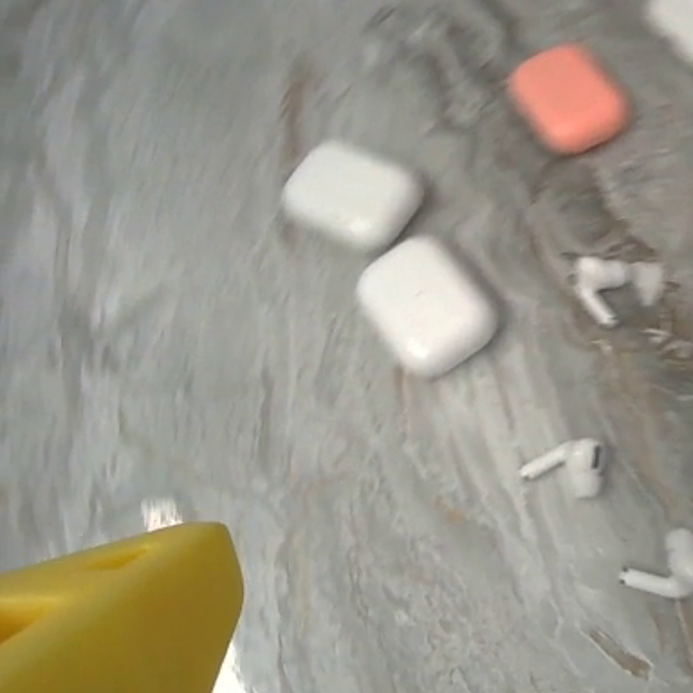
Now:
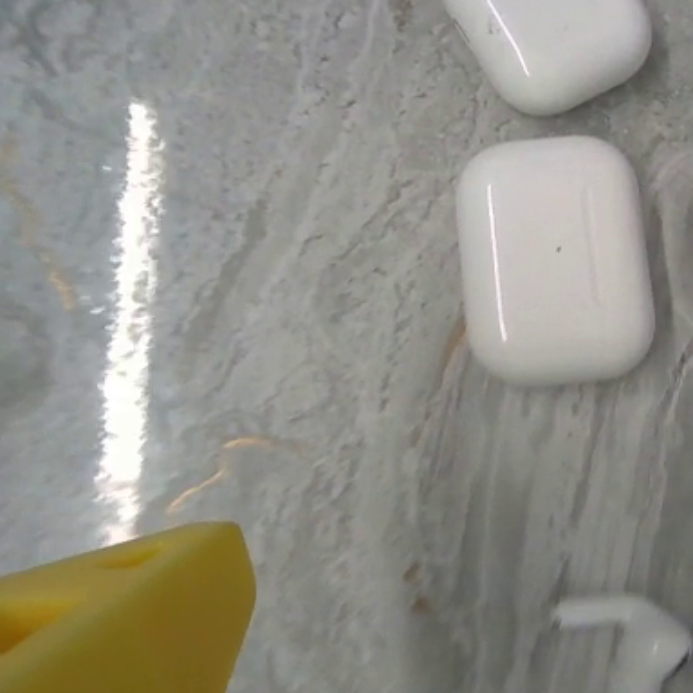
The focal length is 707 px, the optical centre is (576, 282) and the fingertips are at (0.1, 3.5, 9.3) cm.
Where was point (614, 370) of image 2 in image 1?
[483, 337]
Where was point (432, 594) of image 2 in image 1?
[456, 508]
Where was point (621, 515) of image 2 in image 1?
[535, 410]
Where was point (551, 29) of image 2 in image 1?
[365, 202]
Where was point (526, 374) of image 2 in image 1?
[439, 365]
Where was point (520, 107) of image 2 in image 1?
[372, 248]
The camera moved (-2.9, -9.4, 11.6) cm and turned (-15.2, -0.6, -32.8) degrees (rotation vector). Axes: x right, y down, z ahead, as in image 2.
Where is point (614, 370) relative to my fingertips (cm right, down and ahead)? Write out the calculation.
Same point in image 1: (483, 337)
Lens distortion: small
Corrected for the turn = (483, 337) rotated by (15.2, 0.6, 32.8) degrees = (526, 99)
Shift in y = 99 − 370 = -271 px
Pixels from centre = 99 − 282 = -183 px
Depth = (focal length × move down − pixels from centre × move ahead) / shift = (707 × (-9.4) − (-183) × 11.6) / (-271) = (-6645.8 − (-2122.8)) / (-271) = -4523 / (-271) = 16.7 cm
Right of the camera = (x − centre x) × depth / focal length = (614 − 576) × 16.7 / 707 = 0.9 cm
Down from the camera = (y − centre y) × depth / focal length = (370 − 282) × 16.7 / 707 = 2.1 cm
Offset = (right, down, depth) − fingertips = (0.9, 2.1, 16.7) − (0.1, 3.5, 9.3) = (0.8, -1.4, 7.4) cm
Would the fingertips close on that exact spot? no
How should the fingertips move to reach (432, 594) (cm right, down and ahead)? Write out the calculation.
Same point in image 1: (456, 508)
Lens distortion: small
Corrected for the turn = (456, 508) rotated by (15.2, 0.6, 32.8) degrees = (419, 229)
Shift in y = 229 − 594 = -365 px
Pixels from centre = 229 − 282 = -53 px
Depth = (focal length × move down − pixels from centre × move ahead) / shift = (707 × (-9.4) − (-53) × 11.6) / (-365) = (-6645.8 − (-614.8)) / (-365) = -6031 / (-365) = 16.5 cm
Right of the camera = (x − centre x) × depth / focal length = (432 − 576) × 16.5 / 707 = -3.4 cm
Down from the camera = (y − centre y) × depth / focal length = (594 − 282) × 16.5 / 707 = 7.3 cm
Offset = (right, down, depth) − fingertips = (-3.4, 7.3, 16.5) − (0.1, 3.5, 9.3) = (-3.5, 3.8, 7.2) cm
Would the fingertips close on that exact spot? no
